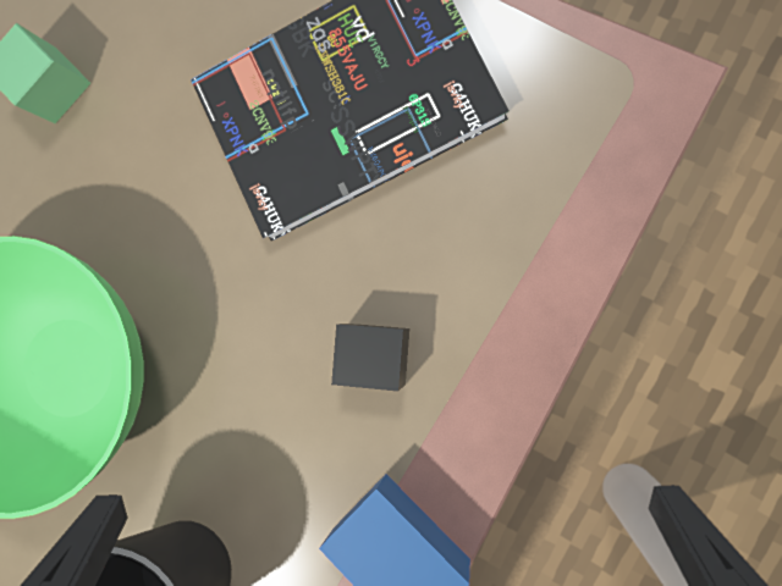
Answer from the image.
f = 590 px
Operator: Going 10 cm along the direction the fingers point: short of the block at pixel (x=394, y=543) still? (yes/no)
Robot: Yes.
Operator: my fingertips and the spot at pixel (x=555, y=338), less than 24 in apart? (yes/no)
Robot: Yes.
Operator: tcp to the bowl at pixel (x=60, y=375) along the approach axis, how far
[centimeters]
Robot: Roughly 25.9 cm.
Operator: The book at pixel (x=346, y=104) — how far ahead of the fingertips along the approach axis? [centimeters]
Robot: I'd say 30.3 cm.
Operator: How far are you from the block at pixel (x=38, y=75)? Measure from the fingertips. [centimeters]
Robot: The fingertips are 39.2 cm from the block at pixel (x=38, y=75).
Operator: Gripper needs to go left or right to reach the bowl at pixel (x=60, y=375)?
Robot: Left, that's it.
